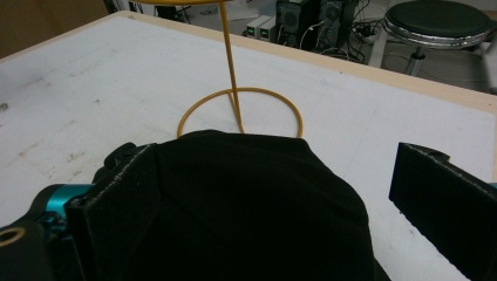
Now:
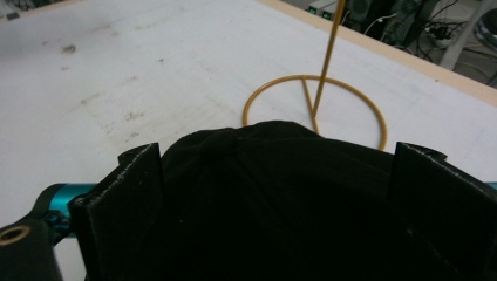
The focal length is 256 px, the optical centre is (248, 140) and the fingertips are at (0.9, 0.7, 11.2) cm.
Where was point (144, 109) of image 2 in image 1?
[85, 148]
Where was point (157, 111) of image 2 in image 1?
[97, 148]
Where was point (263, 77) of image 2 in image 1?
[193, 98]
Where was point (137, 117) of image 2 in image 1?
[78, 157]
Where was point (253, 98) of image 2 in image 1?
[186, 118]
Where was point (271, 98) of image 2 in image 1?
[202, 115]
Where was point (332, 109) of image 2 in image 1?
[256, 113]
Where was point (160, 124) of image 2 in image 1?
[101, 158]
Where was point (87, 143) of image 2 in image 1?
[29, 191]
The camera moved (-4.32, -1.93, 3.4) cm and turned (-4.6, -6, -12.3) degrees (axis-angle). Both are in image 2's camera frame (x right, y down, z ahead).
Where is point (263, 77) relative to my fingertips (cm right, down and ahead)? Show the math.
Same point in image 1: (193, 98)
Lens distortion: small
Corrected for the turn = (193, 98) rotated by (4.6, 6, 12.3) degrees = (232, 69)
Disparity in x = 232 - 263 = -31 px
Pixels from centre = 232 - 248 = -16 px
Depth = (focal length * move right - pixels from centre * move ahead) / disparity = (256 * (-4.32) - (-16) * 3.4) / (-31) = (-1105.92 - (-54.4)) / (-31) = -1051.52 / (-31) = 33.9 cm
Right of the camera = (x - centre x) * depth / focal length = (263 - 248) * 33.9 / 256 = 2.0 cm
Down from the camera = (y - centre y) * depth / focal length = (77 - 140) * 33.9 / 256 = -8.3 cm
From the fingertips = (right, down, depth) - fingertips = (2.0, -8.3, 33.9) - (0.9, 0.7, 11.2) = (1.1, -9.0, 22.7) cm
Between the fingers? no
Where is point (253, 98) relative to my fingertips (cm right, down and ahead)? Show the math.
Same point in image 1: (186, 118)
Lens distortion: small
Corrected for the turn = (186, 118) rotated by (4.6, 6, 12.3) degrees = (221, 88)
Disparity in x = 221 - 253 = -32 px
Pixels from centre = 221 - 248 = -27 px
Depth = (focal length * move right - pixels from centre * move ahead) / disparity = (256 * (-4.32) - (-27) * 3.4) / (-32) = (-1105.92 - (-91.8)) / (-32) = -1014.12 / (-32) = 31.7 cm
Right of the camera = (x - centre x) * depth / focal length = (253 - 248) * 31.7 / 256 = 0.6 cm
Down from the camera = (y - centre y) * depth / focal length = (98 - 140) * 31.7 / 256 = -5.2 cm
From the fingertips = (right, down, depth) - fingertips = (0.6, -5.2, 31.7) - (0.9, 0.7, 11.2) = (-0.3, -5.9, 20.5) cm
Between the fingers? no
